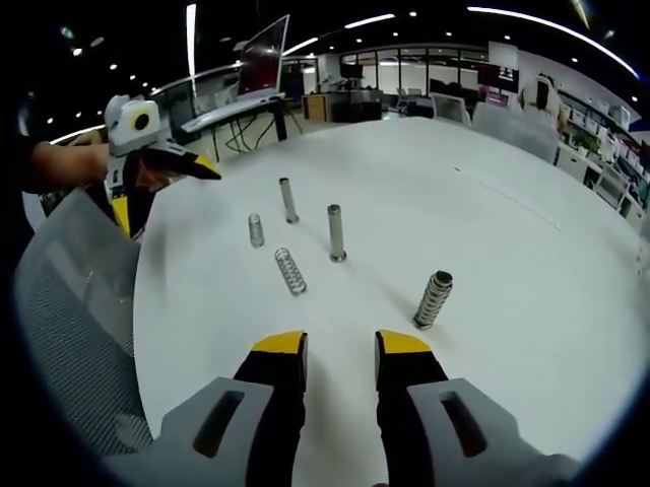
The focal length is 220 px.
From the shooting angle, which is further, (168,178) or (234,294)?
(168,178)

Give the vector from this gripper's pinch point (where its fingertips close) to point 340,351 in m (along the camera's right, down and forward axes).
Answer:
(0.001, 0.019, 0.016)

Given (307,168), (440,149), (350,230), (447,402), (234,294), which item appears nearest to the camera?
(447,402)

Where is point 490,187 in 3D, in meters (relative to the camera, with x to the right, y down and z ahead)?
(0.292, -0.098, 0.318)

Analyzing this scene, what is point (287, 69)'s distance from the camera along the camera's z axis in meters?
4.48

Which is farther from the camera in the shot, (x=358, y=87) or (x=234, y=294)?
(x=358, y=87)

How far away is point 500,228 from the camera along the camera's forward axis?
228 millimetres

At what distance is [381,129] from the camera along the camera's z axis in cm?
66.8

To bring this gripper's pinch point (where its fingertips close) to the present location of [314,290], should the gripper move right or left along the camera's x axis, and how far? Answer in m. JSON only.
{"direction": "left", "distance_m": 0.021}

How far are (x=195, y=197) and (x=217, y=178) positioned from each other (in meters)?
0.17

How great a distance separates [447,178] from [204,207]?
1.447ft

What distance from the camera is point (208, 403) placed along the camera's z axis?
4.4cm

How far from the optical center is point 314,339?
0.493 feet

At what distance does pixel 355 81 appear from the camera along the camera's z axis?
4277mm

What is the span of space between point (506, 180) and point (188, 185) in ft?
2.45

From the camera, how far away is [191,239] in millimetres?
259

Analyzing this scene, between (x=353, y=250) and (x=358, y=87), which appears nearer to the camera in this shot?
(x=353, y=250)

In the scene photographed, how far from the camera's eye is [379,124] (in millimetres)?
744

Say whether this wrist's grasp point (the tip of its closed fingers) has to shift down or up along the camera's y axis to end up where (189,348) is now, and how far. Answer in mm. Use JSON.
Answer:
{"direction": "down", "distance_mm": 33}

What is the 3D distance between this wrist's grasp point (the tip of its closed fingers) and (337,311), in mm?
43

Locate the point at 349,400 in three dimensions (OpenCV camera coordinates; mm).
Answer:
(10, 105, 112)

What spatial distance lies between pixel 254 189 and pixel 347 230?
0.21 meters

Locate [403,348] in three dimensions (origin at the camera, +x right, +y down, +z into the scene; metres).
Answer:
(0.030, 0.047, 0.081)

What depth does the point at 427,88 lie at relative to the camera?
4297 mm

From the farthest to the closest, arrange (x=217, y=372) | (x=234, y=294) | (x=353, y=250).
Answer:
(x=353, y=250)
(x=234, y=294)
(x=217, y=372)

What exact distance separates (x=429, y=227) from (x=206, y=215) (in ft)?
1.08

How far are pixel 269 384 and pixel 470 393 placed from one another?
0.07 metres
